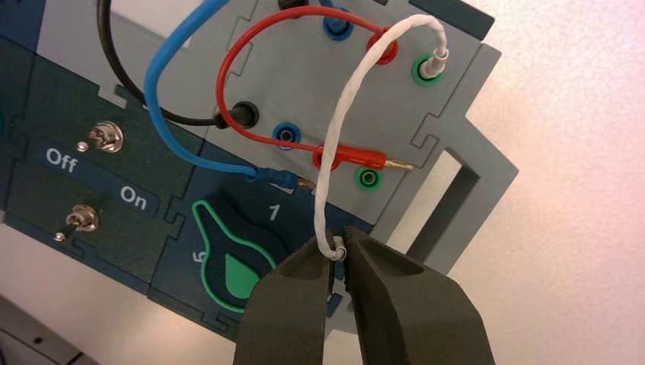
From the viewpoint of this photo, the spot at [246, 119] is 16.0 centimeters away.
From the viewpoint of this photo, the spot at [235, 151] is 16.9 centimeters away.
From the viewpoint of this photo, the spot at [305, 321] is 7.0 centimeters away.
